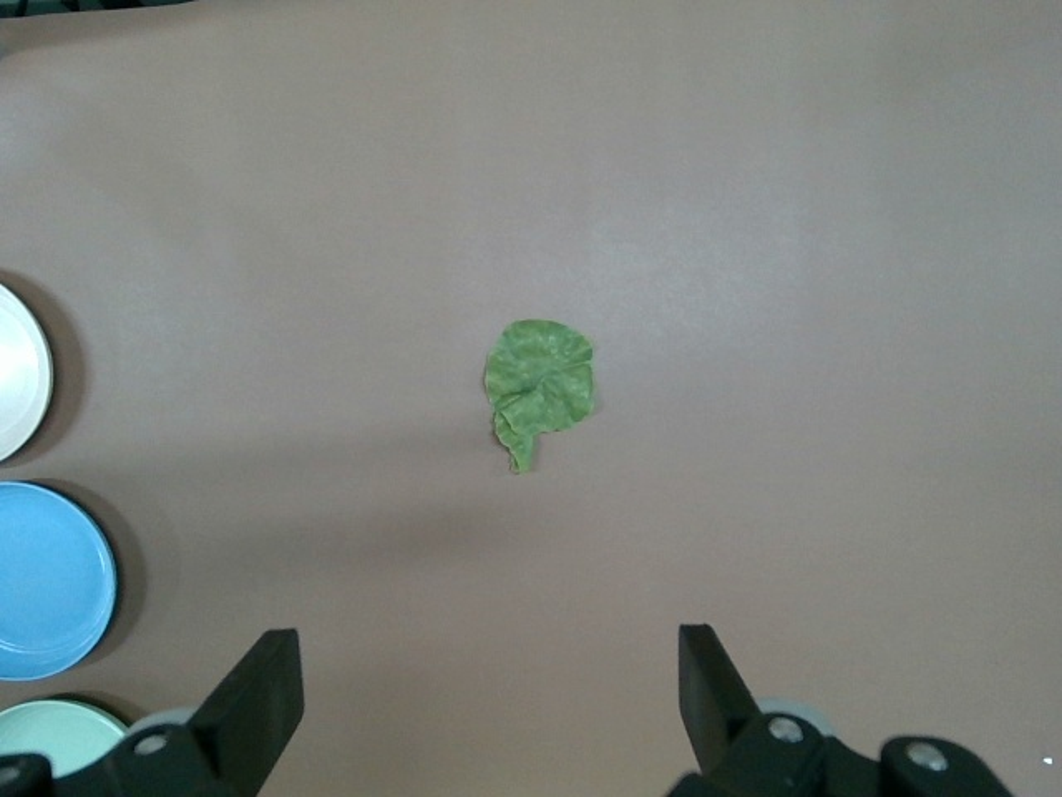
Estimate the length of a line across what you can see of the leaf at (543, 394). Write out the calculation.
True span ~ 10.0 cm
Edge pixels: (489, 397), (593, 393)
Span in the image = sqrt((593 - 489)**2 + (397 - 393)**2) = 104 px
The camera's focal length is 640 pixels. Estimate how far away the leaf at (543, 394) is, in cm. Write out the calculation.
Depth = focal length * true span / span in the image = 640 * 10.0 / 104 = 61.5 cm
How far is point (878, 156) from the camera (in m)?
0.596
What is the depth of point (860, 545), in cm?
62.7
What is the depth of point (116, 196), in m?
0.613
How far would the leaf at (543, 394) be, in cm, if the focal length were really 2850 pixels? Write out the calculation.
Depth = focal length * true span / span in the image = 2850 * 10.0 / 104 = 274.0 cm
